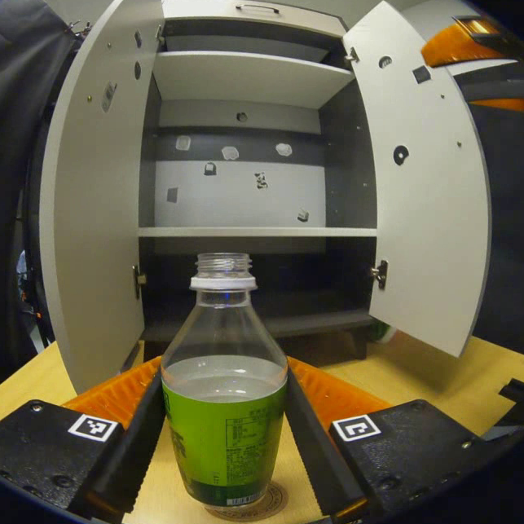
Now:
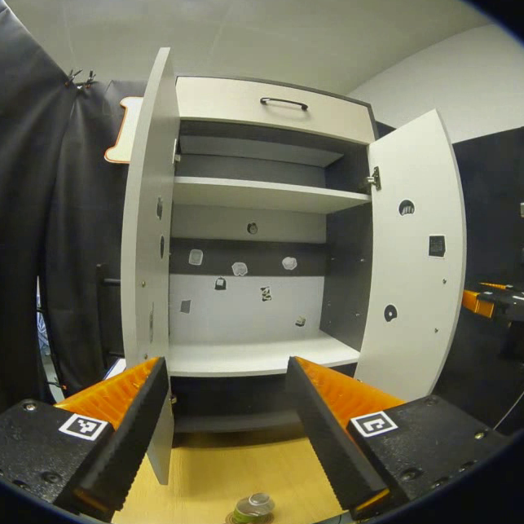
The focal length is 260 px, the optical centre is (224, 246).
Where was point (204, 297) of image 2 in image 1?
[192, 184]
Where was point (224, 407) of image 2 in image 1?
hidden
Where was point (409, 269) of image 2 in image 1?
[404, 104]
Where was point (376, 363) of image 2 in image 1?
[404, 228]
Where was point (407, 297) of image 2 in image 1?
[411, 132]
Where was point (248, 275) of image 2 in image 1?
[240, 160]
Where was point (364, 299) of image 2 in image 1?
[369, 163]
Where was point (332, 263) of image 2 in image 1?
[329, 150]
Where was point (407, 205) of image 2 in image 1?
[385, 59]
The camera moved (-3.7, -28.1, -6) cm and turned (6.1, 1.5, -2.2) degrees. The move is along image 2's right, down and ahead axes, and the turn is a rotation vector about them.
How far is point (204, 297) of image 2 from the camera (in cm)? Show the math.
Same point in image 1: (192, 184)
Lens distortion: too large to triangulate
Depth by eye ~ 73.3 cm
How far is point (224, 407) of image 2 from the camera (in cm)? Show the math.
Same point in image 1: hidden, so can't triangulate
Depth by eye ~ 58.3 cm
